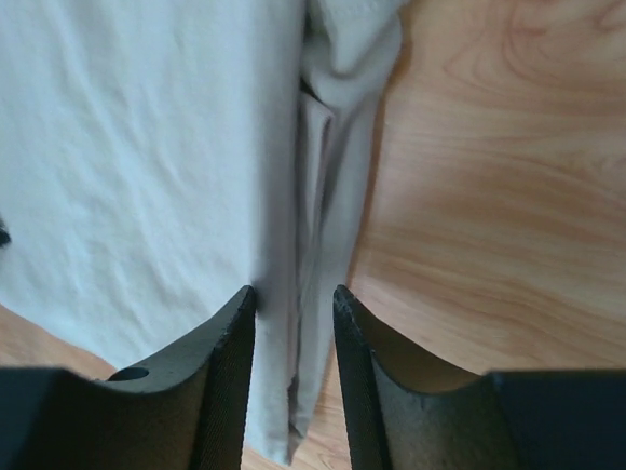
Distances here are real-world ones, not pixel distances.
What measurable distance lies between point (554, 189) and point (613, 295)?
3.5 centimetres

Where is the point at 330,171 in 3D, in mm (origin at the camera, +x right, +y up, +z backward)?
(6, 22, -147)

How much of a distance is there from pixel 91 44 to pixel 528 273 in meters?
0.192

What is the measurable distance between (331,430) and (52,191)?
186 mm

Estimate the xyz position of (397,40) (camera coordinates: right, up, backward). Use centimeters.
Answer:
(2.5, 5.8, -12.7)

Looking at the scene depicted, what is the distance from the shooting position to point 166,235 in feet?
0.610

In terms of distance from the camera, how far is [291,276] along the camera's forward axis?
0.155 meters

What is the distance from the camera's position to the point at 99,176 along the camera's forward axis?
19.4cm

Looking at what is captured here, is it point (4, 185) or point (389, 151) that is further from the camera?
point (4, 185)

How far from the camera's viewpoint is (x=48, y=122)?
201mm

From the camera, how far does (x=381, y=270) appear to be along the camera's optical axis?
15.6 cm

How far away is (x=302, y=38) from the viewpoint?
0.131m

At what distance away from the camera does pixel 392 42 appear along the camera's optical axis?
0.127 meters

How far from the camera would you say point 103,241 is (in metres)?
0.206

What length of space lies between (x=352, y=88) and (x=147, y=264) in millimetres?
127

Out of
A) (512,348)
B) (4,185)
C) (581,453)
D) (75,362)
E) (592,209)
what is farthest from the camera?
(75,362)

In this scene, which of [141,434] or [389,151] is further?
[389,151]

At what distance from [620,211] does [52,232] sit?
24.9 centimetres

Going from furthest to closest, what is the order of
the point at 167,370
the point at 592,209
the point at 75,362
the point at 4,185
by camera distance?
the point at 75,362 > the point at 4,185 > the point at 592,209 > the point at 167,370

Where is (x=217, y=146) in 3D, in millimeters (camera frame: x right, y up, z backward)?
(-36, 33, -157)

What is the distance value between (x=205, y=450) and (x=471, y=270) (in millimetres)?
102

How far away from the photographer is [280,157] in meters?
0.140
